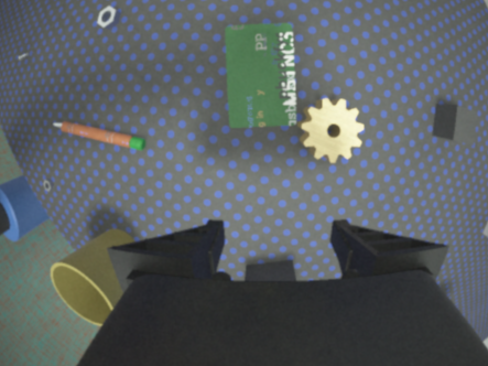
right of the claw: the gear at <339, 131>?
yes

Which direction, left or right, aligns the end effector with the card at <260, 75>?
Compared with the jaws, the card at <260, 75> is off to the left.

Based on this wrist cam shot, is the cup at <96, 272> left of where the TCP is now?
yes

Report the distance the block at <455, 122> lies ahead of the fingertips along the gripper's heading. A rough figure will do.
Projected onto the approach axis, the distance from the fingertips to the block at <455, 122> comes to 7cm.

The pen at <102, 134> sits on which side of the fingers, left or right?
The pen at <102, 134> lies to the gripper's left.

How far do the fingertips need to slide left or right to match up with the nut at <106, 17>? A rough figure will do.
The lateral shift required before the jaws line up with the nut at <106, 17> is 16cm left.

